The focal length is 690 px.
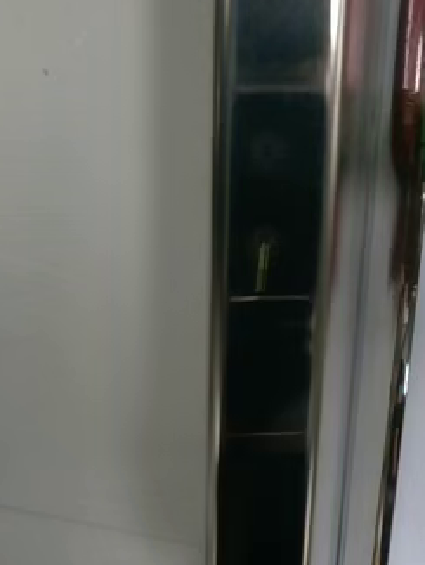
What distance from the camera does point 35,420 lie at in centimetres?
11.3

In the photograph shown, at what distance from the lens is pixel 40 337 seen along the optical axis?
0.11m

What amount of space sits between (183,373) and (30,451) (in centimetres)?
3.0

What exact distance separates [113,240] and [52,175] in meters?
0.01

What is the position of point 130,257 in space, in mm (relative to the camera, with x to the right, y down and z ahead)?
(-12, -4, 105)

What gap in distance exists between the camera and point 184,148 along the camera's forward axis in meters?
0.10

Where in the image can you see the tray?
(271, 236)

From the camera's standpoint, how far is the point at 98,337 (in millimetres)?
108

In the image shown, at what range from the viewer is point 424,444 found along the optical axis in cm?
10.4

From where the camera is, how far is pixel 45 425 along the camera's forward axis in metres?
0.11

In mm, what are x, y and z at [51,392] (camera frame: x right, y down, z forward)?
(-26, 18, 112)

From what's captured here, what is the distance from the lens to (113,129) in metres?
0.10

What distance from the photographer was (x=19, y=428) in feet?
0.37

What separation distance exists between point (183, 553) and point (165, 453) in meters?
0.02

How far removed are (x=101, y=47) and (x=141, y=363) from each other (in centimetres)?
4.6
